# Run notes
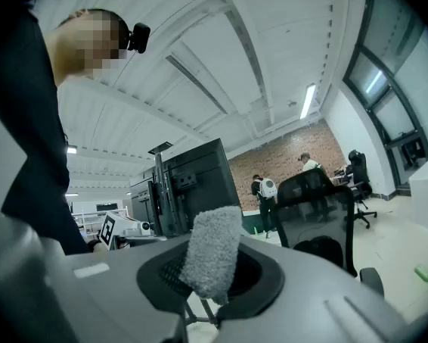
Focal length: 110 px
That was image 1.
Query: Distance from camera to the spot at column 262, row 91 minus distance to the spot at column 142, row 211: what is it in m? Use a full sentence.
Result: With the spot at column 142, row 211 set to zero depth, the spot at column 262, row 91 sits at 0.89 metres.
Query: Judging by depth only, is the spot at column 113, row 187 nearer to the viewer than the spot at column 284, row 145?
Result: no
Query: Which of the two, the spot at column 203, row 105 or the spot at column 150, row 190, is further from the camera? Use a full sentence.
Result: Ranking the spot at column 203, row 105 and the spot at column 150, row 190 by depth, the farther comes out as the spot at column 203, row 105.
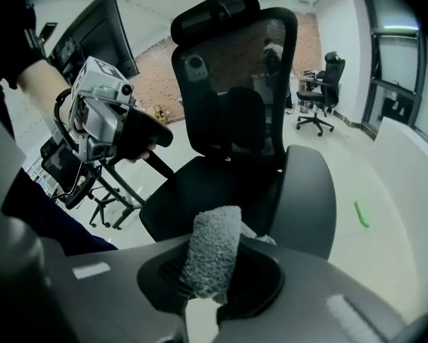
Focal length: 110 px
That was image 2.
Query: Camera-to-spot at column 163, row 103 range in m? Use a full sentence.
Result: From the lens, the spot at column 163, row 103 is about 3.30 metres away.
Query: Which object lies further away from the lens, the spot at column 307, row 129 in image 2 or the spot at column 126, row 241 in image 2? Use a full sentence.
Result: Of the pair the spot at column 307, row 129 in image 2 and the spot at column 126, row 241 in image 2, the one farther out is the spot at column 307, row 129 in image 2.
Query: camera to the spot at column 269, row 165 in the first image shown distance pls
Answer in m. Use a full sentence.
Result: From where the picture was taken, the spot at column 269, row 165 in the first image shown is about 3.36 metres away.
